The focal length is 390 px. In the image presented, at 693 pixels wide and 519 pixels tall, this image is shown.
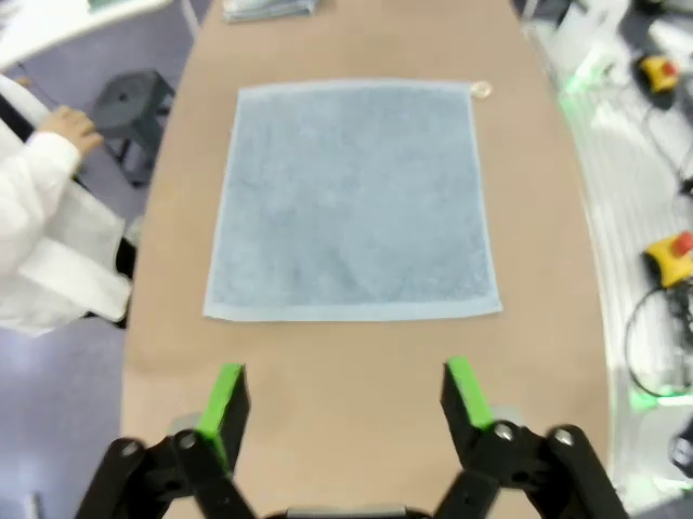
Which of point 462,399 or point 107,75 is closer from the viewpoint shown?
point 462,399

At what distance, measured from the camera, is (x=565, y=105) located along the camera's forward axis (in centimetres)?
67.6

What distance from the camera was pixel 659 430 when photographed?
1.383 ft

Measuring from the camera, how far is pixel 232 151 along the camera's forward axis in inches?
19.99

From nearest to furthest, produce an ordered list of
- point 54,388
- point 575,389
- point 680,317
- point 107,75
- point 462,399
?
point 462,399 < point 575,389 < point 680,317 < point 54,388 < point 107,75

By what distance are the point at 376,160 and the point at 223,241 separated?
217mm

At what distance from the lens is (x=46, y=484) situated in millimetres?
1182

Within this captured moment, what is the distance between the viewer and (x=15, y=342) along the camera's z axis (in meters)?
1.376

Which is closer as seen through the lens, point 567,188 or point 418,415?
point 418,415

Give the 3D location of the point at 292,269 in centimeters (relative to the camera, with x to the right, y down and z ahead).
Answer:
(-6.0, 0.4, 45.1)

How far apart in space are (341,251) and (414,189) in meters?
0.120

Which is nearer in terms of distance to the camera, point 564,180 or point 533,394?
point 533,394

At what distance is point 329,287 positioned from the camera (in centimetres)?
44.2

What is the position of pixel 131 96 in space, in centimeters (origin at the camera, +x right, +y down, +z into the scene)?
(-77.2, -61.5, 118.7)

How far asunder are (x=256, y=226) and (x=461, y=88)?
1.179 feet

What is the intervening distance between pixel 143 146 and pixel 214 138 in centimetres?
97.4

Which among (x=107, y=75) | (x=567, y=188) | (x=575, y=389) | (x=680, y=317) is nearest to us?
(x=575, y=389)

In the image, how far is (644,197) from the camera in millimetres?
605

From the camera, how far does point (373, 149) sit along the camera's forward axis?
49.4 cm

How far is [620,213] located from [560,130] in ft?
0.791

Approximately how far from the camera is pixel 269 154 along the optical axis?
19.71 inches

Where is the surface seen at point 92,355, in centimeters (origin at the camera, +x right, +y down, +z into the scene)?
(-102.2, 36.1, 133.8)

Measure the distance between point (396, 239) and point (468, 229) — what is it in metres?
0.088
